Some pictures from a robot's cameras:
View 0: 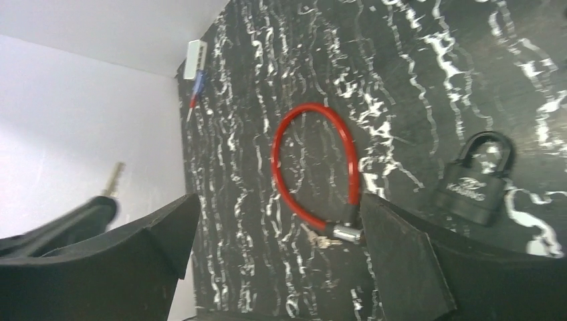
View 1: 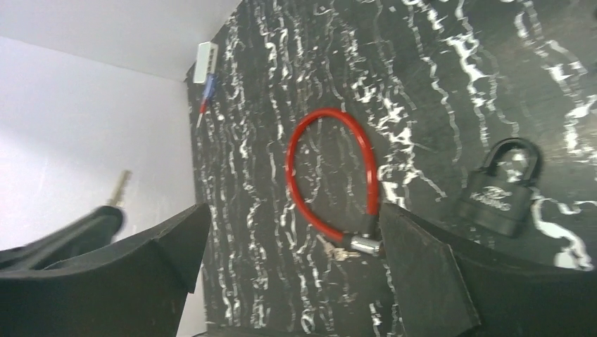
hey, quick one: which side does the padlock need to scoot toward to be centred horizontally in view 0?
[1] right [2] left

[2] left

